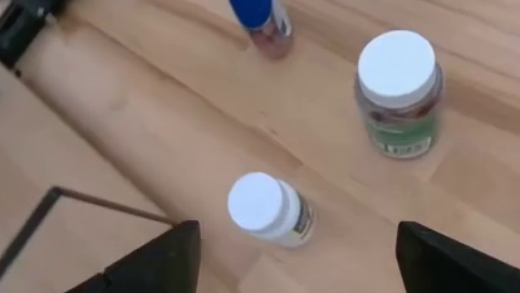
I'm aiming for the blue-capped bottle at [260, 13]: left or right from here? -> left
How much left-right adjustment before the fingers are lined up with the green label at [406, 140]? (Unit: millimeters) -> 99 to the right
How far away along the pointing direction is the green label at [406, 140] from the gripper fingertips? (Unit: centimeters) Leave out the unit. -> 20.7
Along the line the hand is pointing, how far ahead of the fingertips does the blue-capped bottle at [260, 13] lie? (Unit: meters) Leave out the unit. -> 0.306
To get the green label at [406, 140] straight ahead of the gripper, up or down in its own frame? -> down
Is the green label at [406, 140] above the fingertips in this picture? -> yes
